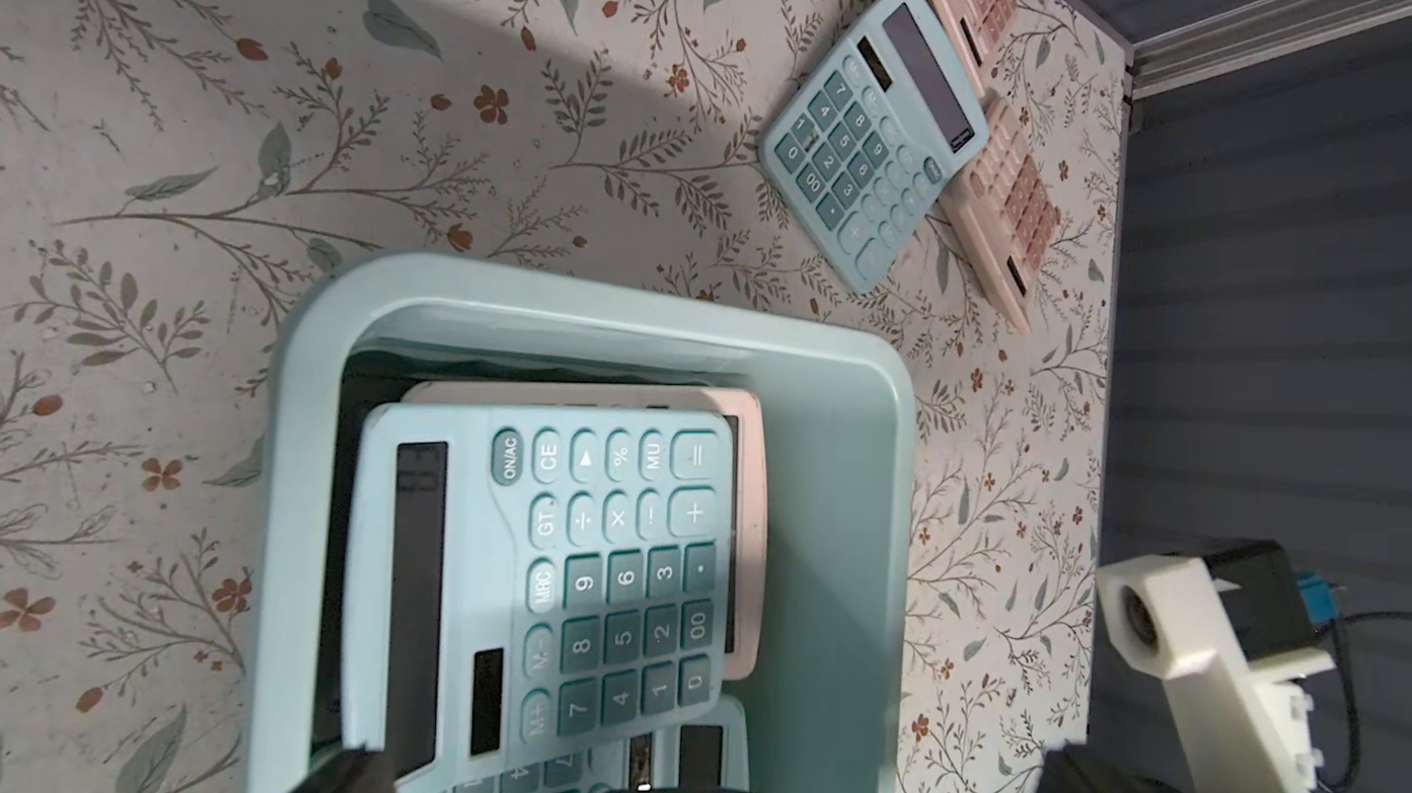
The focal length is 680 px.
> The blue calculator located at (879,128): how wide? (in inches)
5.9
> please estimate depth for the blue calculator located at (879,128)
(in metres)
0.430
